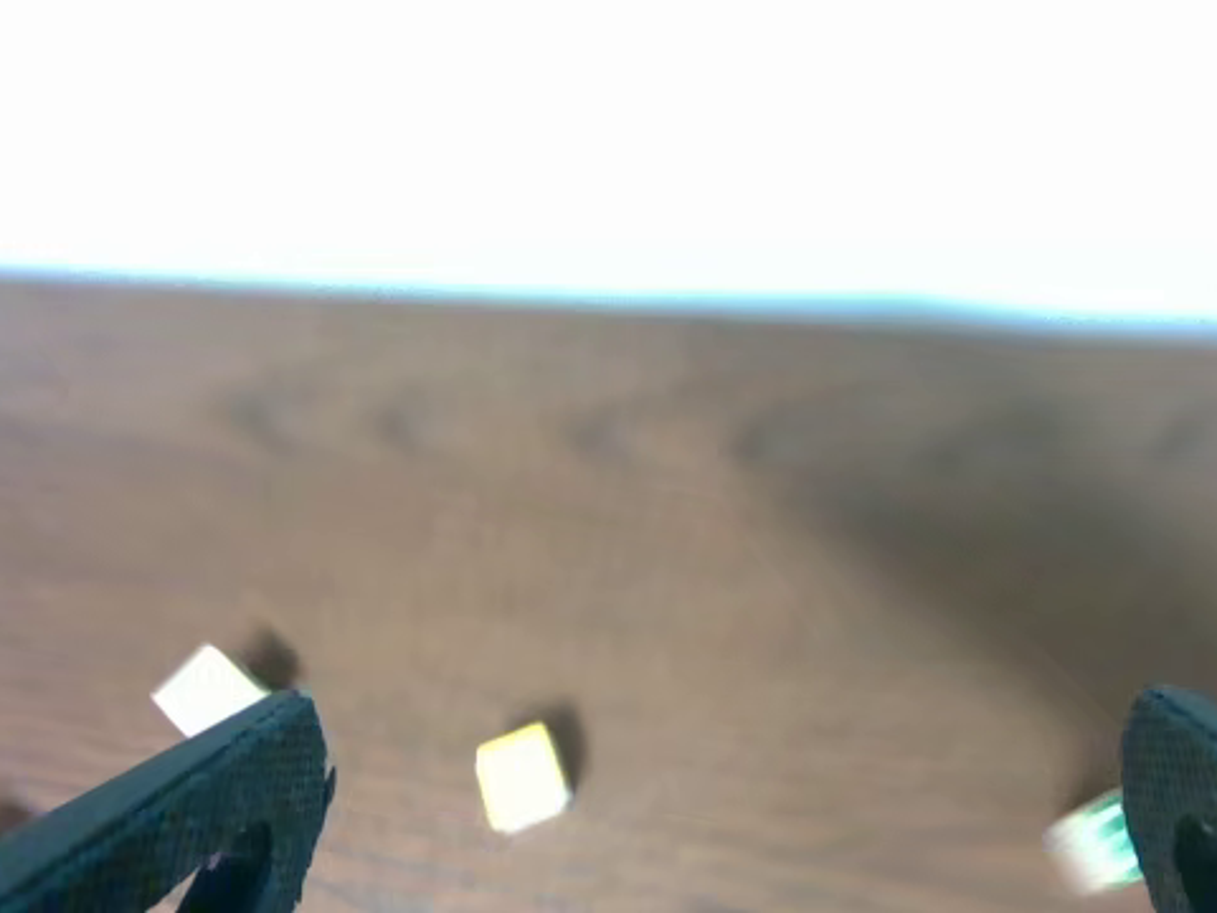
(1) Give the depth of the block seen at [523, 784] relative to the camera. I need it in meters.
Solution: Roughly 0.356 meters.
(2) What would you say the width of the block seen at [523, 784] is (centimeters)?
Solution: Roughly 3.5 centimeters.
